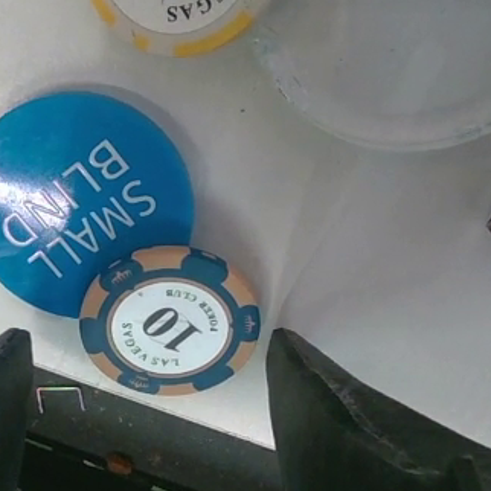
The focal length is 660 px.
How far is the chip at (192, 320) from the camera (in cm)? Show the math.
Real span: about 3.9 cm
Endpoints: (81, 320), (259, 320)
Span in pixels = 259 - 81 = 178 px
Distance = focal length * real span / span in pixels = 660 * 3.9 / 178 = 14.5 cm
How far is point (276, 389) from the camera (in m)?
0.134
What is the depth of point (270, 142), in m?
0.134
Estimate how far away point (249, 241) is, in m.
0.143
